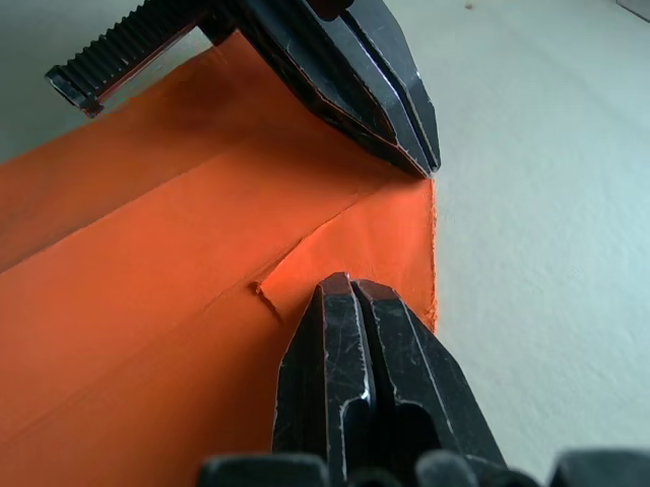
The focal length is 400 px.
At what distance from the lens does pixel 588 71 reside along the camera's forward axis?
14.9cm

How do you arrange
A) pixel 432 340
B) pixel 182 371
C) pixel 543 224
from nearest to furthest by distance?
pixel 432 340 → pixel 182 371 → pixel 543 224

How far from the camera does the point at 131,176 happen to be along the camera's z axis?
0.120 m

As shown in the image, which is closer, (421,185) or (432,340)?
(432,340)

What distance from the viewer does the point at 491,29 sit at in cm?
15.9

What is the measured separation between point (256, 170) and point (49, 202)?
0.062 m

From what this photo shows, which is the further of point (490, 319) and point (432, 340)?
point (490, 319)

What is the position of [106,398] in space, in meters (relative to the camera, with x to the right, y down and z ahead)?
(-0.051, 0.036, 0.092)

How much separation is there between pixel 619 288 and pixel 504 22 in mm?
116

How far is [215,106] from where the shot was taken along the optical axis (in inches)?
5.16

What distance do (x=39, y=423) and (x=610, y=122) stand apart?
19.1cm

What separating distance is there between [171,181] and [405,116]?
0.233 ft

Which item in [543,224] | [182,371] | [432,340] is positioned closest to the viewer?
[432,340]

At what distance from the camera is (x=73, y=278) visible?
10.7cm

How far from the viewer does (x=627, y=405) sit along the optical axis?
0.303ft

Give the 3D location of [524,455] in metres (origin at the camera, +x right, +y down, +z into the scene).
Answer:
(0.044, 0.047, 0.087)

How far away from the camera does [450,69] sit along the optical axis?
0.483ft

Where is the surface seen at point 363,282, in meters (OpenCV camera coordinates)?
(0.009, 0.009, 0.093)

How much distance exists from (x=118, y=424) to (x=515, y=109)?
153 millimetres

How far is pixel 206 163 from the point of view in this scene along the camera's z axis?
0.122 m

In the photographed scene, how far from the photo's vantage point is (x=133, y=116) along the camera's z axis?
13.0 cm

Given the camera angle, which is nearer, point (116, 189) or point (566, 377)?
point (566, 377)

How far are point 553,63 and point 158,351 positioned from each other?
0.169 metres
